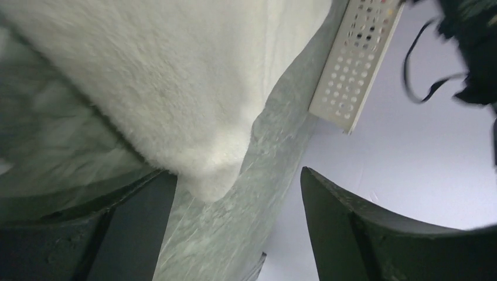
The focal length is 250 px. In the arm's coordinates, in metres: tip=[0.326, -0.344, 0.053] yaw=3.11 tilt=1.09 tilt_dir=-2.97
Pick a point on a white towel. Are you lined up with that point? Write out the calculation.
White towel: at (181, 117)
Going straight down, the gripper lands at: (196, 154)
Error right in the image ≈ -0.003 m
Error up in the image ≈ 0.029 m
Image right, in the arm's axes = (cos(yaw), sin(yaw)) = (cos(3.11), sin(3.11)) = (-1.000, 0.032)
Image up, in the arm's axes = (-sin(yaw), cos(yaw)) = (-0.032, -1.000)
Move = error right × image right + error up × image up = -0.003 × (-1.000, 0.032) + 0.029 × (-0.032, -1.000) = (0.002, -0.029) m
New position = tip + move = (0.326, -0.344) + (0.002, -0.029) = (0.328, -0.373) m
Length of the move = √(0.002² + (-0.029)²) = 0.029 m
Lined up (within 0.02 m)? 0.029 ≥ 0.02, so no
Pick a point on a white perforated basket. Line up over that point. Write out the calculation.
White perforated basket: at (371, 16)
Going straight down, the gripper lands at: (196, 154)
Error right in the image ≈ 0.418 m
Error up in the image ≈ -0.003 m
Image right, in the arm's axes = (cos(yaw), sin(yaw)) = (cos(3.11), sin(3.11)) = (-1.000, 0.032)
Image up, in the arm's axes = (-sin(yaw), cos(yaw)) = (-0.032, -1.000)
Move = error right × image right + error up × image up = 0.418 × (-1.000, 0.032) + (-0.003) × (-0.032, -1.000) = (-0.418, 0.016) m
New position = tip + move = (0.326, -0.344) + (-0.418, 0.016) = (-0.092, -0.328) m
Length of the move = √((-0.418)² + 0.016²) = 0.418 m
Lined up before moving (within 0.02 m)? 0.418 ≥ 0.02, so no
